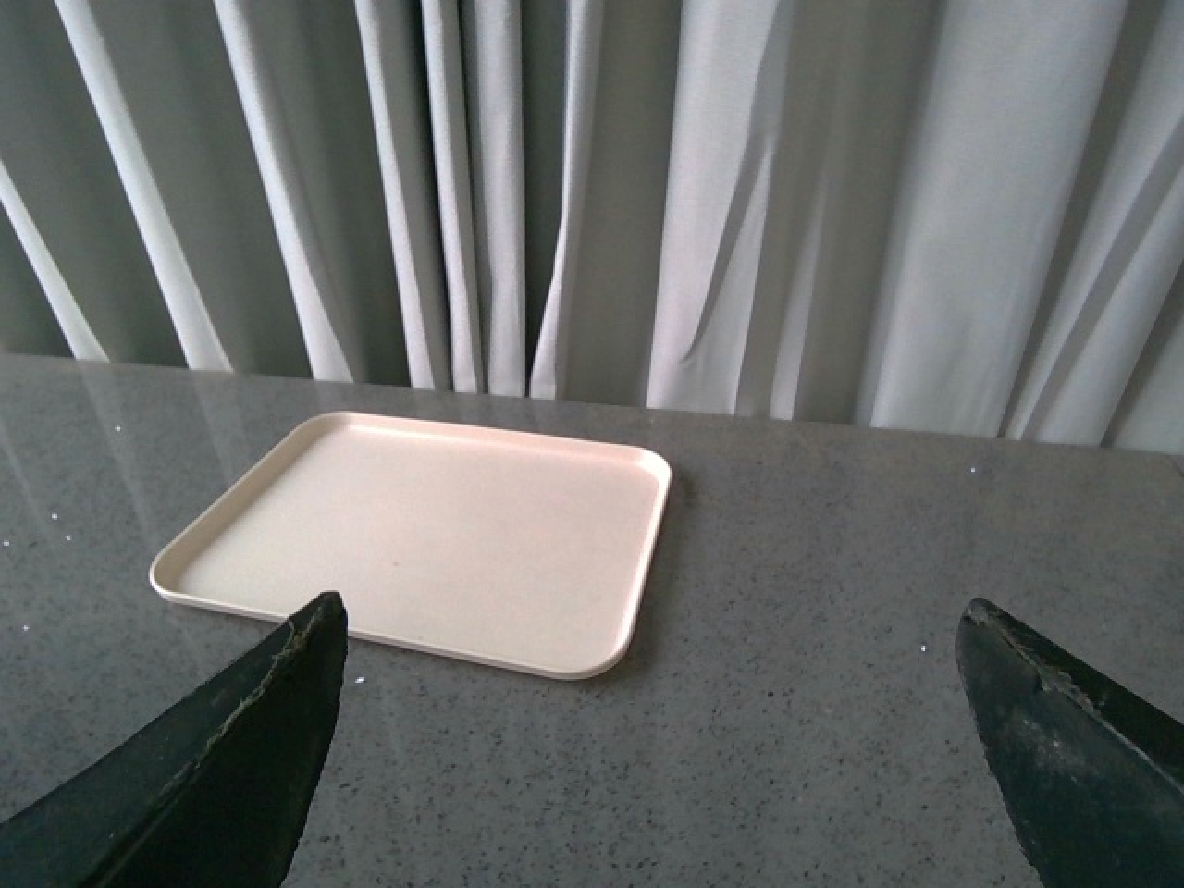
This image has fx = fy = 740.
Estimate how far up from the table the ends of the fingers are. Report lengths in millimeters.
246
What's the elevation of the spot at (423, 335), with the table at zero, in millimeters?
58
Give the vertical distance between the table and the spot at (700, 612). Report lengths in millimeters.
0
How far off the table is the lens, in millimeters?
319
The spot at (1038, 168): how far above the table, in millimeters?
222
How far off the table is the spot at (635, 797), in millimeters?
0
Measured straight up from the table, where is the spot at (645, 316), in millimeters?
80
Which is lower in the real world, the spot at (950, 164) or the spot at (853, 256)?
spot at (853, 256)
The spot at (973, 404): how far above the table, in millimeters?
38
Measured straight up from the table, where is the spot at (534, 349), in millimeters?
46
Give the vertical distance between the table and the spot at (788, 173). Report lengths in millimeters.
212
